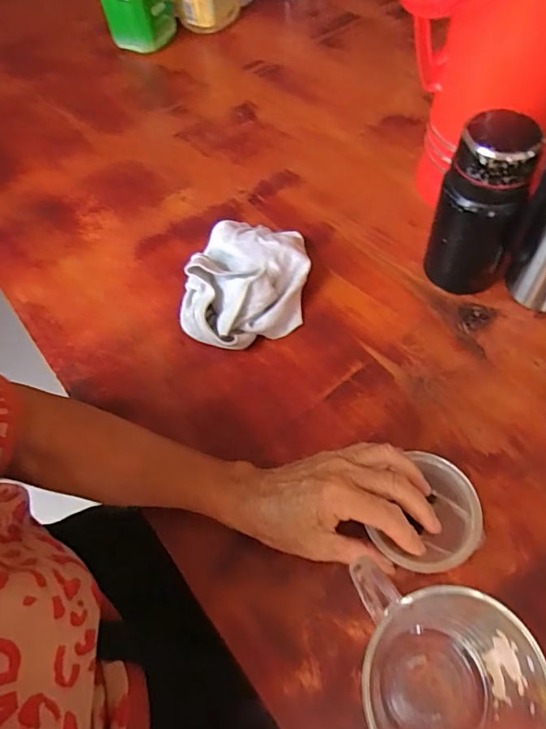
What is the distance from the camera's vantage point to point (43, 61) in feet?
2.64

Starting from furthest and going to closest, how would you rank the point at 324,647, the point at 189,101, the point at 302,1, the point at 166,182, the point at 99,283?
the point at 302,1, the point at 189,101, the point at 166,182, the point at 99,283, the point at 324,647

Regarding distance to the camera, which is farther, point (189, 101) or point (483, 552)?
point (189, 101)

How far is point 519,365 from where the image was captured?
1.441 feet

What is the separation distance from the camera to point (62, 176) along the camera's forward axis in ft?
2.06

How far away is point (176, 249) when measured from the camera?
55.1 cm

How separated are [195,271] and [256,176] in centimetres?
20.4

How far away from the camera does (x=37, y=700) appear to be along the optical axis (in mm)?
284

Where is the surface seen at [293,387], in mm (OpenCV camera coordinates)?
(19, 20, 449)

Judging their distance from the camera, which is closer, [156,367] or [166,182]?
[156,367]

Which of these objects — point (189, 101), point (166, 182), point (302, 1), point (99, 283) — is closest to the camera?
point (99, 283)

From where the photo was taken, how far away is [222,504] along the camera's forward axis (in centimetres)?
35.7

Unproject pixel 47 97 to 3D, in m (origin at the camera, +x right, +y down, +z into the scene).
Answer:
(-0.317, -0.379, 0.735)

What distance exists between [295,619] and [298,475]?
0.10 meters

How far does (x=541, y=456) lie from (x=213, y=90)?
2.068 feet

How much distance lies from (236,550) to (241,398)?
0.12 m

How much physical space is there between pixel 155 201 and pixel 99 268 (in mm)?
111

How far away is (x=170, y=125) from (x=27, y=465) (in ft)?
1.57

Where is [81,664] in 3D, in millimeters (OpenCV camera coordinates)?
(-112, 178, 323)

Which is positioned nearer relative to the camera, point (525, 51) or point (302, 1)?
point (525, 51)

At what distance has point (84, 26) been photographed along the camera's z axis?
825mm

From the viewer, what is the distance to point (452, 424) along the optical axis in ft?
1.37

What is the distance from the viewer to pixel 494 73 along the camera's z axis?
437 mm
